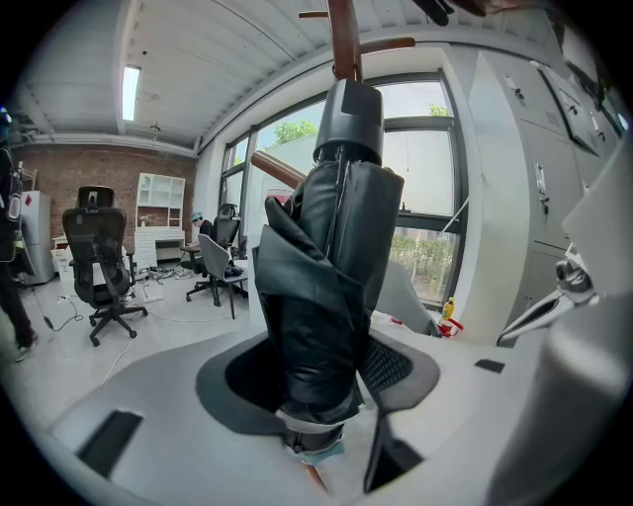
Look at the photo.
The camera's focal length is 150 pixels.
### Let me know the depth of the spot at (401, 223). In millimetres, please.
1074 millimetres.

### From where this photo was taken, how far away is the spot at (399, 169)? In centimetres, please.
101.5 centimetres.

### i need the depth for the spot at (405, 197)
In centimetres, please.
103.0 centimetres.

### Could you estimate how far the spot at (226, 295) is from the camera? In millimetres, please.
1666 millimetres.

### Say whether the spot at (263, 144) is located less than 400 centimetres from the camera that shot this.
Yes.

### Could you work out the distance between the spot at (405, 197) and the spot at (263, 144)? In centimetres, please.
210.0 centimetres.

